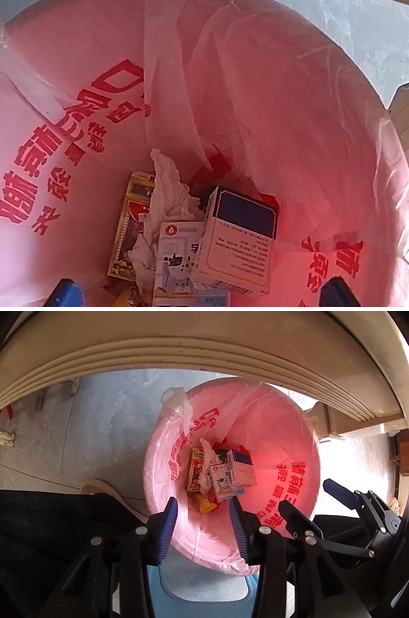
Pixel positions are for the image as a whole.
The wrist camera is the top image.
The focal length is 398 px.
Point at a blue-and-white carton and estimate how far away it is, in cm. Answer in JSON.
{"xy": [238, 243], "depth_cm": 32.6}
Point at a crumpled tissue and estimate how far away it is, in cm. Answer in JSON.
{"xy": [170, 192], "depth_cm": 36.6}
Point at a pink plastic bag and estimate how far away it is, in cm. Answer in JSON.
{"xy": [270, 107], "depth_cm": 23.1}
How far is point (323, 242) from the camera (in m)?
0.227
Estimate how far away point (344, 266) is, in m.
0.199
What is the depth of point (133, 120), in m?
0.309
